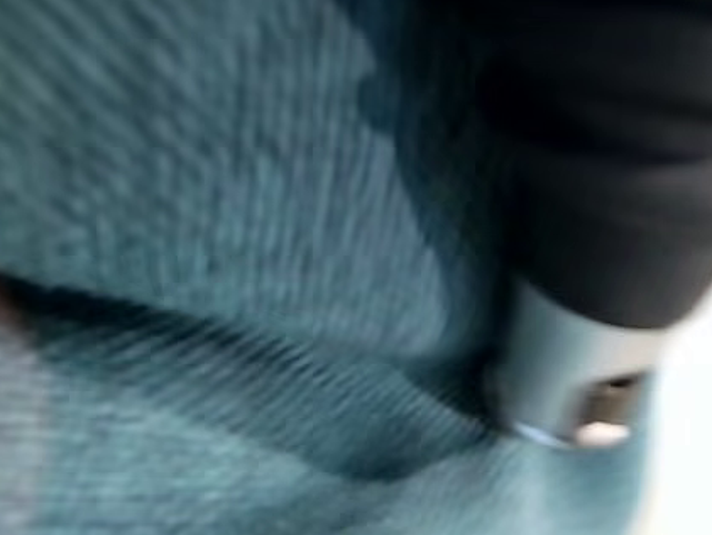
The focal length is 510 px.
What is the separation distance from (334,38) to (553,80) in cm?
4.2

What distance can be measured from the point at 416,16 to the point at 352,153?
26mm

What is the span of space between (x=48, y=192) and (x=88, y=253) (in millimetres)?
11

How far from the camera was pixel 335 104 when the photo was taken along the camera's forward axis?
0.09 m

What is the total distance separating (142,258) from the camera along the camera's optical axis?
0.09m

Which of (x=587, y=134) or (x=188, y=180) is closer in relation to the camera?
(x=587, y=134)

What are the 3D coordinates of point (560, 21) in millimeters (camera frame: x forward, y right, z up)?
(73, 31, 38)

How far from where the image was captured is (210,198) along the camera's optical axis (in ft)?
0.31

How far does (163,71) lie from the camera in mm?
82

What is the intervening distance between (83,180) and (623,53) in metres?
0.08

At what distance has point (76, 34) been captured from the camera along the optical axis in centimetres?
7.5

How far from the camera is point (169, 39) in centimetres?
8.1

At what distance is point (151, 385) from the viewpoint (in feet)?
0.32

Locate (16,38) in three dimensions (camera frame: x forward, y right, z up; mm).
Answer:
(73, -44, 30)

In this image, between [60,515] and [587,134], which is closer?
[587,134]

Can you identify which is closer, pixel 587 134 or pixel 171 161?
pixel 587 134

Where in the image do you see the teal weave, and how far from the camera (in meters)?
[168, 163], 0.088 meters

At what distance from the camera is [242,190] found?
0.313 feet
